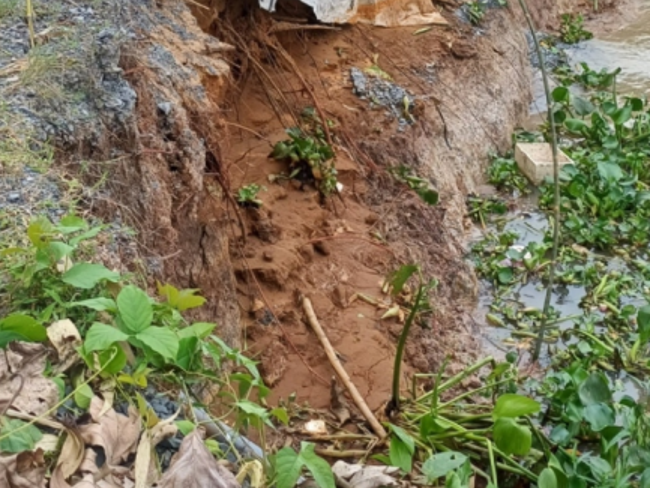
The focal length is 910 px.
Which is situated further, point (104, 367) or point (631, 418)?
point (631, 418)

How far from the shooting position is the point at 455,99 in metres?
5.70

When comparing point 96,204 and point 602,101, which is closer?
point 96,204

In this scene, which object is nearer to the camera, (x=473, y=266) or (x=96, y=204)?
(x=96, y=204)

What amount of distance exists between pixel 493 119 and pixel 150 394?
447 cm

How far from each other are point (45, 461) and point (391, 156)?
137 inches

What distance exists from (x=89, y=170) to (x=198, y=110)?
91 cm

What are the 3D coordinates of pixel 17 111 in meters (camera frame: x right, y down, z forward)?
(-0.90, -0.39, 2.74)

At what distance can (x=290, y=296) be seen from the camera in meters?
3.89

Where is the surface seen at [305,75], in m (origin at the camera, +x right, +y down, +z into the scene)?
(-0.11, -0.93, 5.00)

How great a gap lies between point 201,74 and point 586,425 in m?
2.07

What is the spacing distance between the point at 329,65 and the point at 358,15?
0.67 m

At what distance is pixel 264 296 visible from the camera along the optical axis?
3829mm

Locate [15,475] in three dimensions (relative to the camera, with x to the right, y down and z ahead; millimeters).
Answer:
(-514, 385, 1594)

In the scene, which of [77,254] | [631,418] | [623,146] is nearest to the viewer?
[77,254]

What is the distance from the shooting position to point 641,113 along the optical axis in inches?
239

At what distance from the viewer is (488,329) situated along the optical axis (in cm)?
431

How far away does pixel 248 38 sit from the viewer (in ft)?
15.4

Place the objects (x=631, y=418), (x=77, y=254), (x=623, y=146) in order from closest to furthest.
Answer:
(x=77, y=254) → (x=631, y=418) → (x=623, y=146)

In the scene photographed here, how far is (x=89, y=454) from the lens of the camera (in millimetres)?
1734

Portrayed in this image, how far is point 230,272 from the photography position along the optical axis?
11.7 feet

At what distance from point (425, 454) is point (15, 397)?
1556 mm

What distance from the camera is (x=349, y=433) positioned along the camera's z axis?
3088 mm
